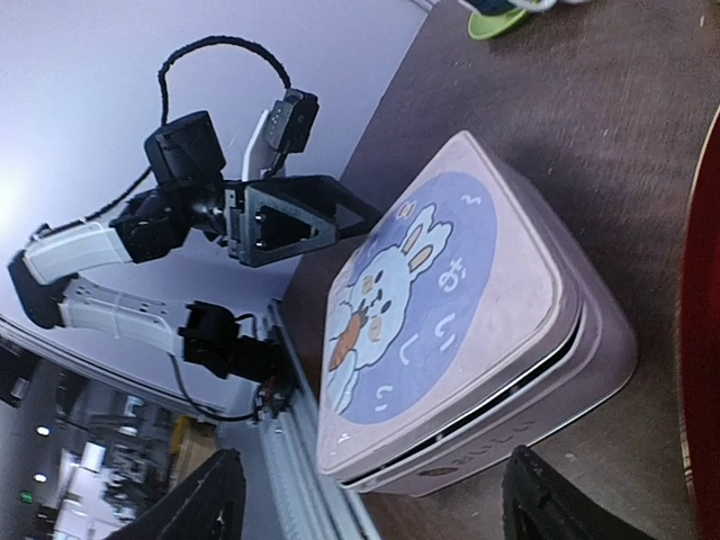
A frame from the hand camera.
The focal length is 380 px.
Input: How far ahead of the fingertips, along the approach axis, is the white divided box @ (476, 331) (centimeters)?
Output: 6.5 centimeters more.
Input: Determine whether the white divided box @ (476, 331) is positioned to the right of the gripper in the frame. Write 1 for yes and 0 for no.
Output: 1
